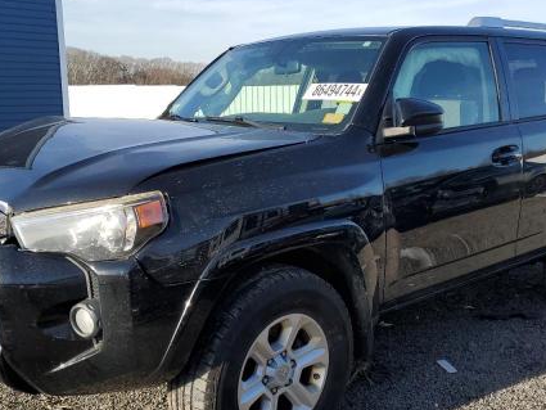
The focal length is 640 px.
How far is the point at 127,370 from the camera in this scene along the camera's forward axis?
235cm

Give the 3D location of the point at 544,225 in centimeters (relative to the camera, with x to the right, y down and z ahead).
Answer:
(178, 14, 419)

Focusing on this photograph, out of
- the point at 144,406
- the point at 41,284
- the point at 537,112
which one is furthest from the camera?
the point at 537,112

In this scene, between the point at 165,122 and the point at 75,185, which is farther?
the point at 165,122

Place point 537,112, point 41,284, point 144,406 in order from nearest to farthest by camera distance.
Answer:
point 41,284
point 144,406
point 537,112

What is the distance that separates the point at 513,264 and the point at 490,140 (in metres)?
0.91

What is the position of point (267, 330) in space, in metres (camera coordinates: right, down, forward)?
(-0.02, 0.53, 2.66)

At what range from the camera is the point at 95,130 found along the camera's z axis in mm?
3252

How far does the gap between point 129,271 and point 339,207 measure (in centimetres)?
102

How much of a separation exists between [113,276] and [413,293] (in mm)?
1763

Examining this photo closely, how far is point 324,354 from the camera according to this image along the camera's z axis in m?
2.84

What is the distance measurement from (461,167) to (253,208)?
1439 mm

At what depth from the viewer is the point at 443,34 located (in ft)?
12.0

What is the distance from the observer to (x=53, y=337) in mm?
2333

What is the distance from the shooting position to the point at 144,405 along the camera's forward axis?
11.0 ft

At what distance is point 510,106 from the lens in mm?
3930

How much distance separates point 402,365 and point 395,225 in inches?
44.6

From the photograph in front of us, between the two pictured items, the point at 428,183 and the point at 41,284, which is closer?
the point at 41,284

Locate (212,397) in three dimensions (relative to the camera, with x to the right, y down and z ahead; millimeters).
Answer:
(-236, 754, 2489)

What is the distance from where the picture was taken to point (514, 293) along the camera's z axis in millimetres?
5303

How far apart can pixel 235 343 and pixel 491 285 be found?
365 cm

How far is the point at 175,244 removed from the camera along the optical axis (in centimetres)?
235

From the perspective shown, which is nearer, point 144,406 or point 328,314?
point 328,314
